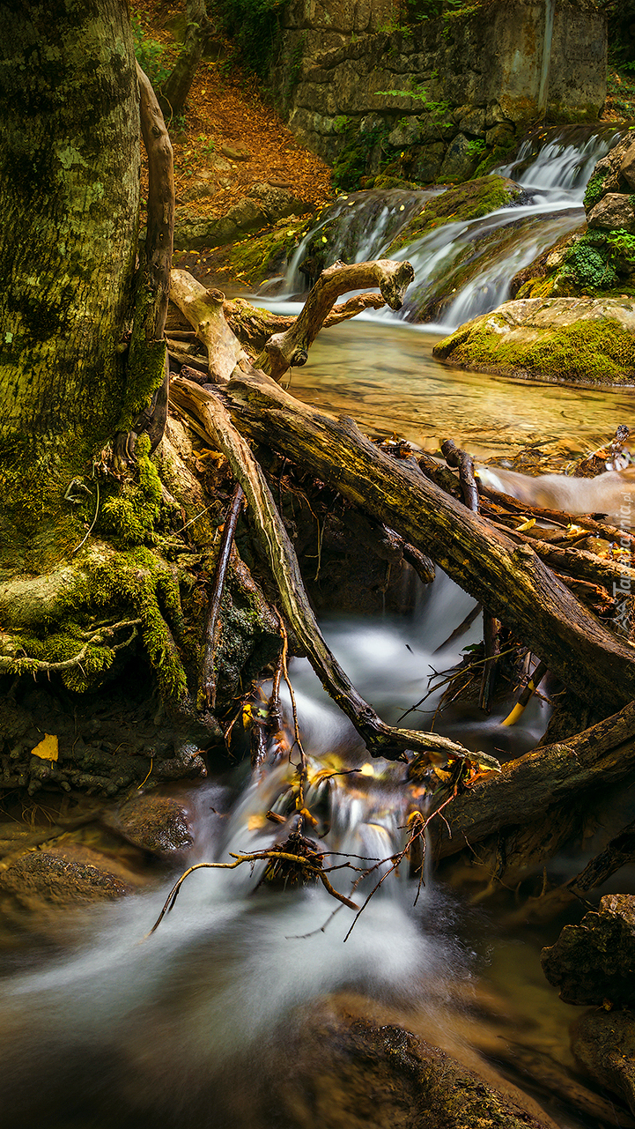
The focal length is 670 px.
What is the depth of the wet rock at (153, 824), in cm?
275.0
